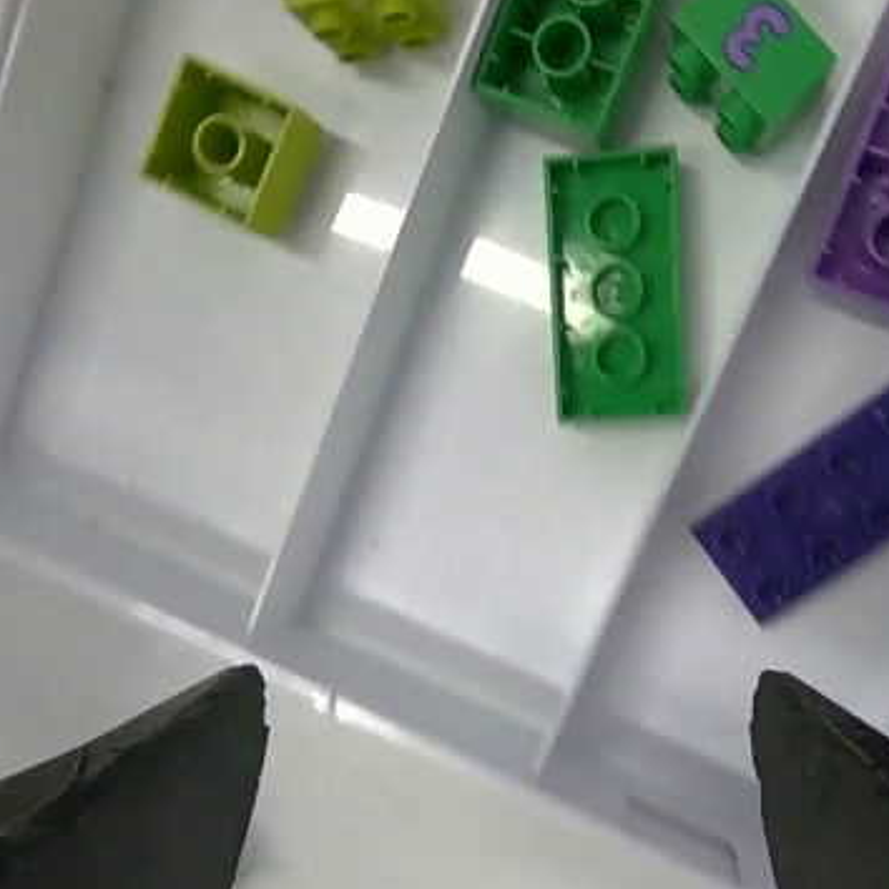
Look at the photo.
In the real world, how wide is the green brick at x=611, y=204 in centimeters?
about 3.2 cm

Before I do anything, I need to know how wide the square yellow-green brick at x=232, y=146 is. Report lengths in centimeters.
about 3.6 cm

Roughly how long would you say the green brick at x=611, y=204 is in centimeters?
about 6.2 cm

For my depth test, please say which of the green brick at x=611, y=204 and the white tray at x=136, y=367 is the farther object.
the white tray

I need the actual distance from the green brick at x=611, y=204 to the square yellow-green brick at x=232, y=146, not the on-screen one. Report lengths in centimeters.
about 9.7 cm

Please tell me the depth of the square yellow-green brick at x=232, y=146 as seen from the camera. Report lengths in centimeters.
about 24.8 cm

